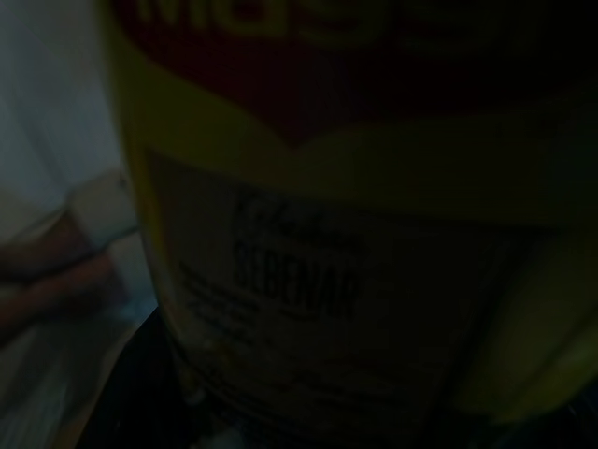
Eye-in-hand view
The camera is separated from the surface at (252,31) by 45 millimetres.
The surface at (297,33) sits 43 millimetres from the camera.
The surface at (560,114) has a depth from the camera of 44 millimetres.
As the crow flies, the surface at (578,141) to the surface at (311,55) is 34 millimetres.
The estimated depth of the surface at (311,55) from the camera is 44 millimetres.
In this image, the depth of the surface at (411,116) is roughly 45 millimetres.
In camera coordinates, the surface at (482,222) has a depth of 49 millimetres.
